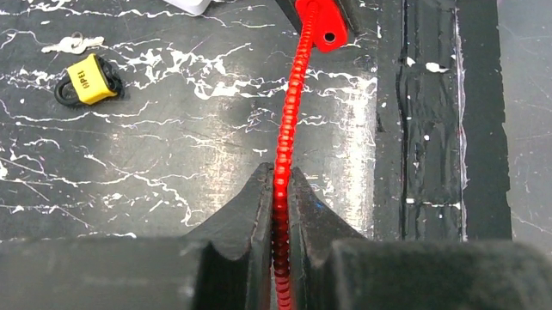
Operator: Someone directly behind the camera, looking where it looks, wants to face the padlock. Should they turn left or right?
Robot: Left.
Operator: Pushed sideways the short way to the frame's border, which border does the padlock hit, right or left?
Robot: Left.
